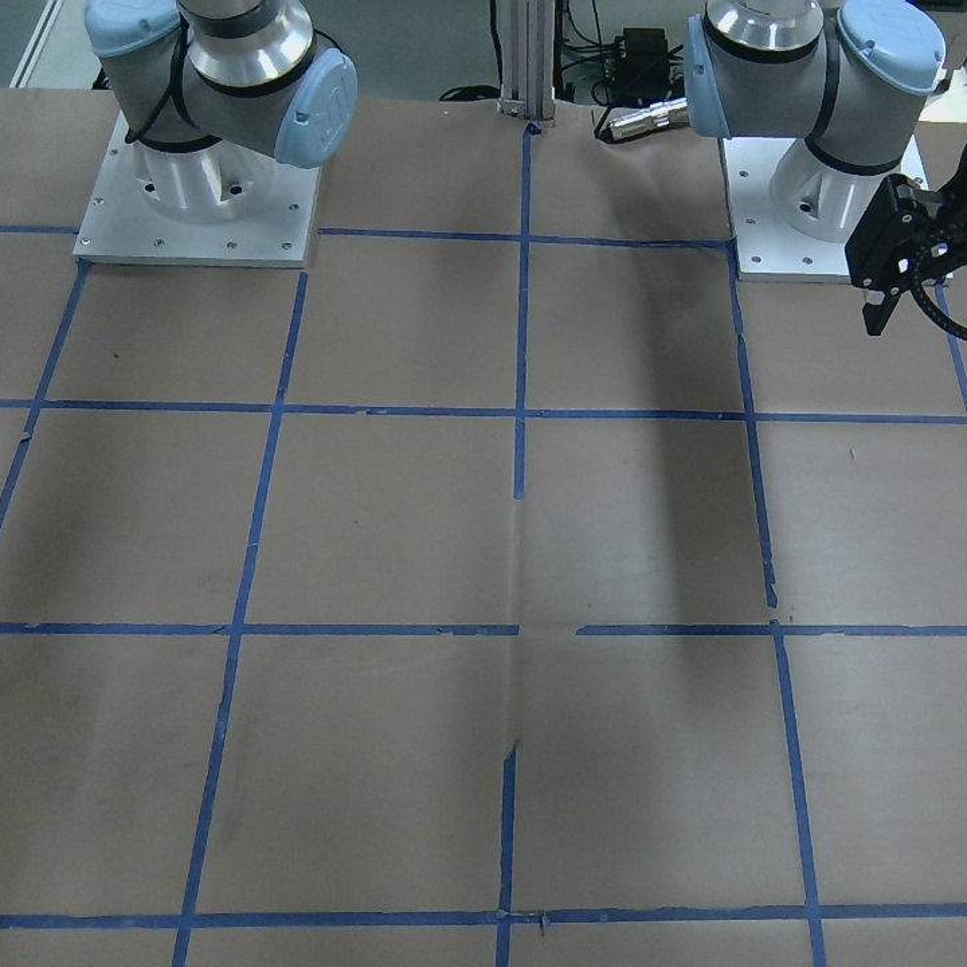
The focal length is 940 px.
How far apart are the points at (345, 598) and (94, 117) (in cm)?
74.3
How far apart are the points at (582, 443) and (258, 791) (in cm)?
43.5
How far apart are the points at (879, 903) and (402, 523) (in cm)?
53.3
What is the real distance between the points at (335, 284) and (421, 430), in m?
0.222
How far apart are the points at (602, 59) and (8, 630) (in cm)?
189.2
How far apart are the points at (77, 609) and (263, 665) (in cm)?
18.0
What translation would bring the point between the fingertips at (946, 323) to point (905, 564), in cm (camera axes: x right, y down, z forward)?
8.8, 17.4, 33.4
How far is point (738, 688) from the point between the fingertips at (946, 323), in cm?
39.2
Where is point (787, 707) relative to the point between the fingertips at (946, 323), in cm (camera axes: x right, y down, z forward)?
-4.2, 29.4, 26.0
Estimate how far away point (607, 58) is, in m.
2.234
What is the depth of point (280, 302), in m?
1.032
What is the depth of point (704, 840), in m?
0.770
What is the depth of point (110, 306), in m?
1.019
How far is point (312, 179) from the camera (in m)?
1.107
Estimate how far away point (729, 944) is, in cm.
73.2
